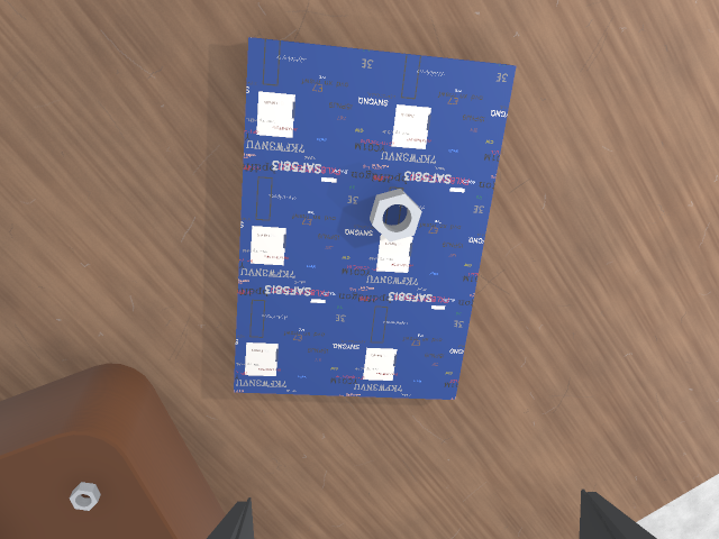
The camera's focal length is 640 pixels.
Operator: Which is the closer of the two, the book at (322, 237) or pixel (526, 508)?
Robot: The book at (322, 237)
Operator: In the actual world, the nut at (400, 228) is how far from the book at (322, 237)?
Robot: 46 mm
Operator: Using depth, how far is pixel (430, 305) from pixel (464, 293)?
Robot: 23 mm
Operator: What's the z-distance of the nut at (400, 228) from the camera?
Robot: 373 mm
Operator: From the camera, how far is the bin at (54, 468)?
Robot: 428 mm
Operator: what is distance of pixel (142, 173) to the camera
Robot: 368 mm
